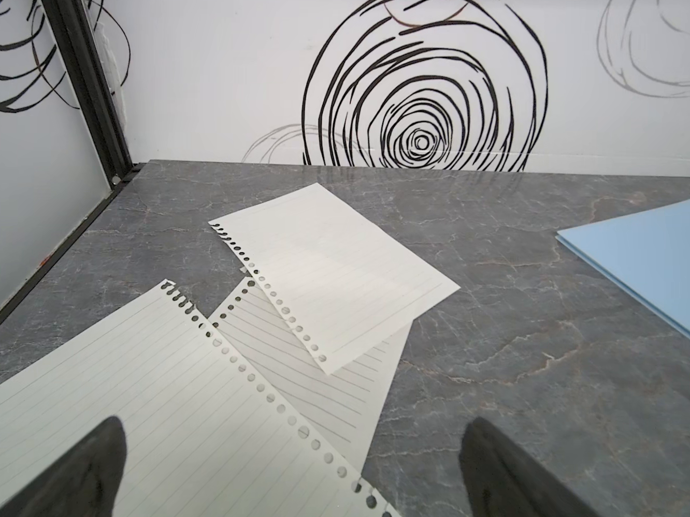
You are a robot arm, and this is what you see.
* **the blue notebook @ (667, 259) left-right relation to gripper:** Right
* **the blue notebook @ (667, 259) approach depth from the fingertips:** 20.4 centimeters
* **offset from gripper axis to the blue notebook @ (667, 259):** 33.2 centimeters to the right, 7.3 centimeters down
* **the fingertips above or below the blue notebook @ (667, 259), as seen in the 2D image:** Below
